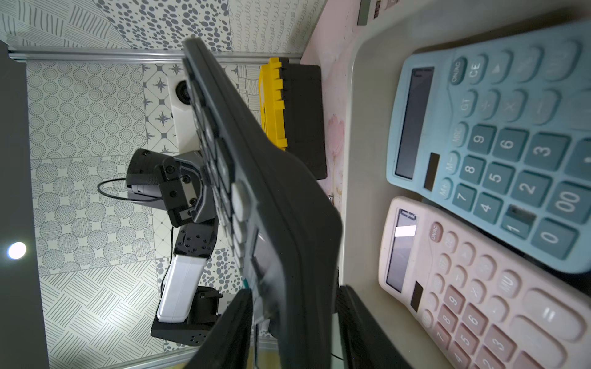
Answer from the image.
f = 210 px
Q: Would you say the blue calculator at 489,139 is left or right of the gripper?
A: Right
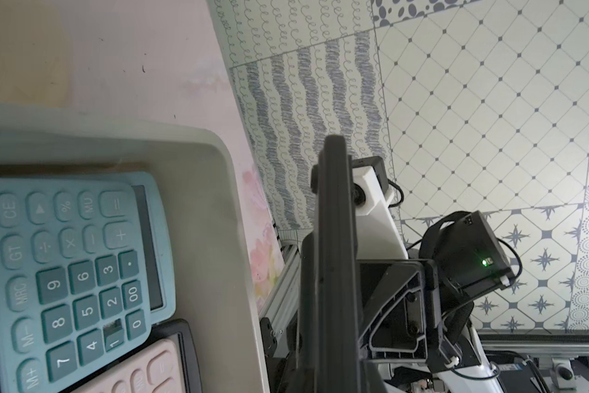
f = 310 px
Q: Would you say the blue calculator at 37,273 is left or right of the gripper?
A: Left
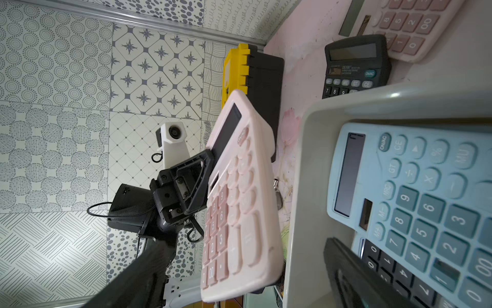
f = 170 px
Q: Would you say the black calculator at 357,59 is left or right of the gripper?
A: Right
